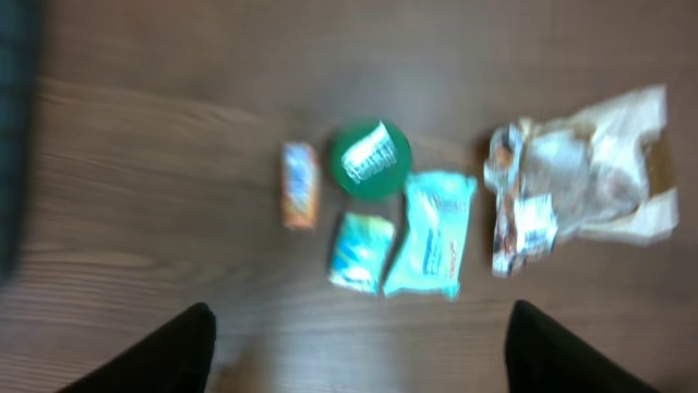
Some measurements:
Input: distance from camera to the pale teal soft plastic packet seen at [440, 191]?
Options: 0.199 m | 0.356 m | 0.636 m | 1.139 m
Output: 0.356 m
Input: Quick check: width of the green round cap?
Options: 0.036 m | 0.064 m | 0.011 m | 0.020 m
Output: 0.064 m
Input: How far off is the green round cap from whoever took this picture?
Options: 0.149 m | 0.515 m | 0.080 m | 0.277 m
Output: 0.277 m
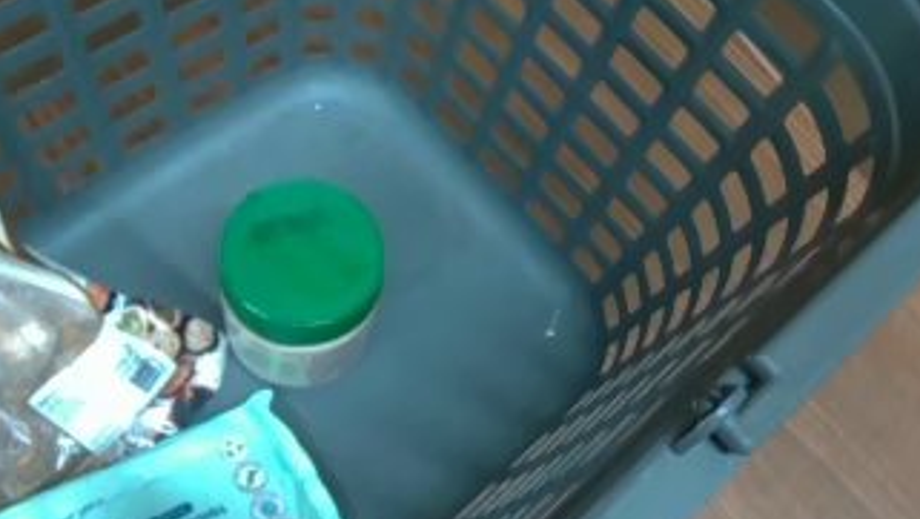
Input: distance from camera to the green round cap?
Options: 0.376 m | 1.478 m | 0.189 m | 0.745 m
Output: 0.376 m
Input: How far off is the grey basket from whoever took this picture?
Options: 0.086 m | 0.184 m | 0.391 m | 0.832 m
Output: 0.391 m
